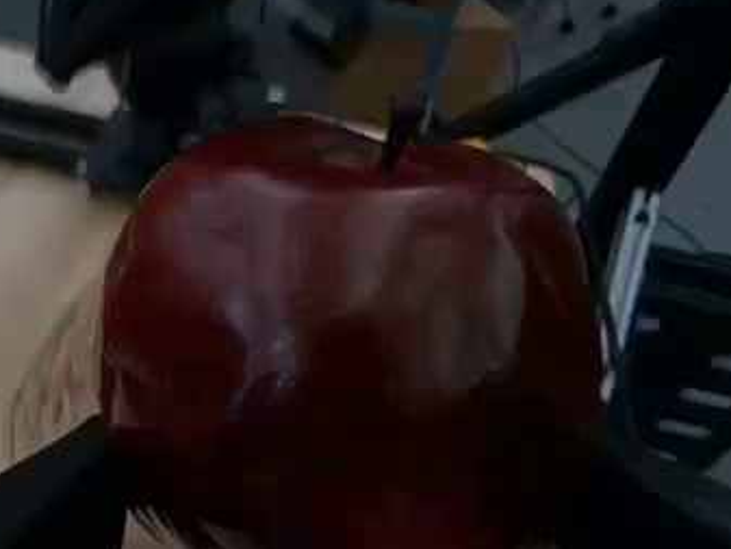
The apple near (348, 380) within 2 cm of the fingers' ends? No
